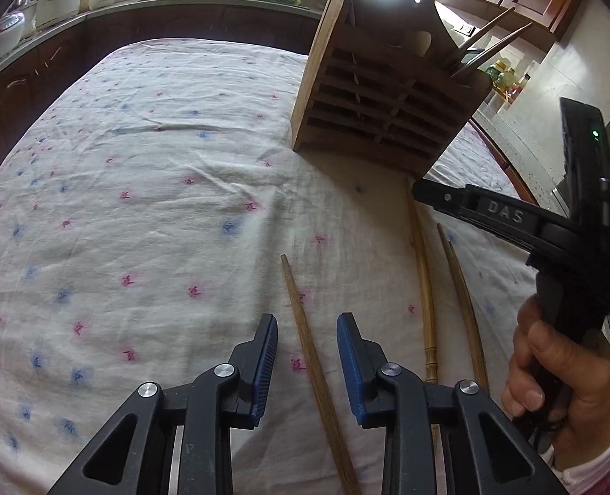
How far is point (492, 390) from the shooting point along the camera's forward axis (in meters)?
0.147

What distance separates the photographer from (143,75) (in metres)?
0.243

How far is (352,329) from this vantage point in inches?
4.16

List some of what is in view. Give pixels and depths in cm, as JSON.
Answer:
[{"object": "pale chopstick", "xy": [423, 283], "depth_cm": 18.1}, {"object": "dark chopstick", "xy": [303, 320], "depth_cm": 14.1}, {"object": "white flowered tablecloth", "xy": [112, 218], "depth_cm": 13.6}, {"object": "slatted wooden utensil holder", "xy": [387, 105], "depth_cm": 18.9}]

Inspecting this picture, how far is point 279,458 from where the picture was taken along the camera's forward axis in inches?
3.85

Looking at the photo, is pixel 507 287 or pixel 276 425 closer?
pixel 276 425

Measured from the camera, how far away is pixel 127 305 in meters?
0.115

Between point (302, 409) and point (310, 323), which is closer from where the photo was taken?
point (302, 409)

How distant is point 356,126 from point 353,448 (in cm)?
23.5

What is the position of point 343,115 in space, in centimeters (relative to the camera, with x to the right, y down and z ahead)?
(3.2, -11.0, 19.9)

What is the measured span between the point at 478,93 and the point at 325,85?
0.140 meters

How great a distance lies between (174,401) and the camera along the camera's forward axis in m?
0.061

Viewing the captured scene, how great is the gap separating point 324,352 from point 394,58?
20.8cm

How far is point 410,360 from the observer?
0.481 ft

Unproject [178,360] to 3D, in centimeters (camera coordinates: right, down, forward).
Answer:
(-6.3, 5.5, 11.0)

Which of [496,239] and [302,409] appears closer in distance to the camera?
[302,409]

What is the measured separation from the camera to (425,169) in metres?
0.252

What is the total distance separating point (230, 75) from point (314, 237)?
0.266 meters
